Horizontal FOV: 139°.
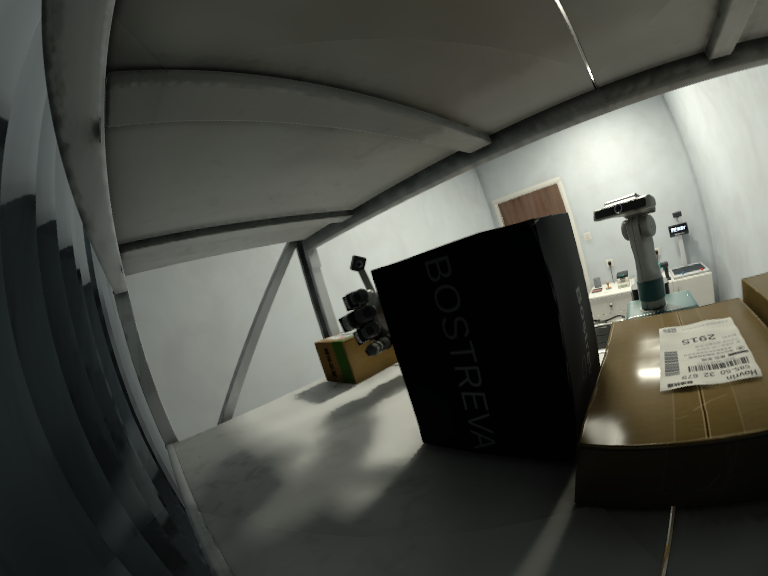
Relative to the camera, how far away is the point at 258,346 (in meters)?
1.528

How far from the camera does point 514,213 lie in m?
3.423

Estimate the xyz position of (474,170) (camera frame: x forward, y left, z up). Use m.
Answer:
(3.596, -1.107, 1.438)

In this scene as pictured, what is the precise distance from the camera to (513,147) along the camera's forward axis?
15.43 inches

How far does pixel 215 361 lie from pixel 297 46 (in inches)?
59.56

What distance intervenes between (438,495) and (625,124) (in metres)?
3.635

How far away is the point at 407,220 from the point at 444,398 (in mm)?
2331

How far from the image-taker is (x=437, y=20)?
15.5 cm

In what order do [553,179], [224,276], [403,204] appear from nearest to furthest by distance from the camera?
[224,276] → [403,204] → [553,179]

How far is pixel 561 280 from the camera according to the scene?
0.212 m

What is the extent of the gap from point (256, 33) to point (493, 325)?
0.254 meters

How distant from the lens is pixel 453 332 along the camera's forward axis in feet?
0.851

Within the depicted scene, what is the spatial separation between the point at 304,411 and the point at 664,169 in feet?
11.752

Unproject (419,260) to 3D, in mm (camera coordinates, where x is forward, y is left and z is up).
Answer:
(268, -30, 23)

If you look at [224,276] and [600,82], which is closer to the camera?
[600,82]

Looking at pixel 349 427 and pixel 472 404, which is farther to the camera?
pixel 349 427

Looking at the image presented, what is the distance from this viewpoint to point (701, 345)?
0.169 meters

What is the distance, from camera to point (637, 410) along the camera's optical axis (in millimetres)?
153

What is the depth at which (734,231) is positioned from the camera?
124.5cm

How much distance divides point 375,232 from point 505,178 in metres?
2.068

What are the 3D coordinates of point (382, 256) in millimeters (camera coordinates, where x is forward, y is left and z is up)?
(2251, 11, 224)

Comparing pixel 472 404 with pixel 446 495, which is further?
pixel 472 404

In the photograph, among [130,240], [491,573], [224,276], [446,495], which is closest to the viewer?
[491,573]
